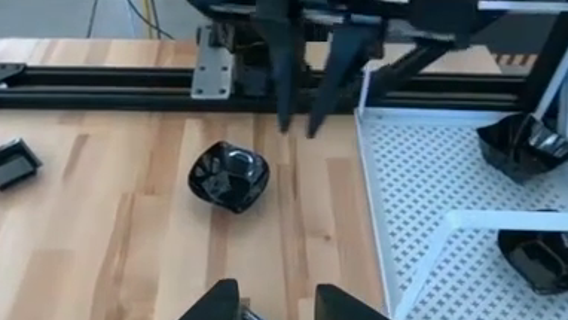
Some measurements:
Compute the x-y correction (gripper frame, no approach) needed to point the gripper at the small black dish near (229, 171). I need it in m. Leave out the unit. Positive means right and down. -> [-0.022, 0.075]
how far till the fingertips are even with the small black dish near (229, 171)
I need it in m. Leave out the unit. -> 0.411
